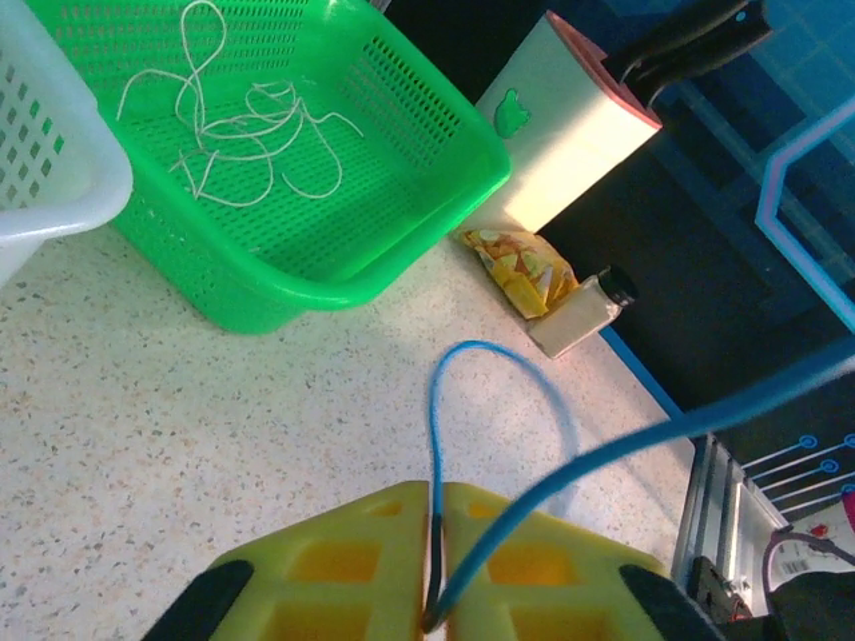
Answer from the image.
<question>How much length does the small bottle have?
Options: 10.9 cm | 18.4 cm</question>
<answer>10.9 cm</answer>
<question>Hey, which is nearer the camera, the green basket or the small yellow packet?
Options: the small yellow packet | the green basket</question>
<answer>the green basket</answer>
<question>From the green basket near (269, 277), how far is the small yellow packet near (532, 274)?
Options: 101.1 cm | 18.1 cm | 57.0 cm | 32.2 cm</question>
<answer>32.2 cm</answer>
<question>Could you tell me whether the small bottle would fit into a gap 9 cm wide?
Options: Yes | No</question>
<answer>Yes</answer>
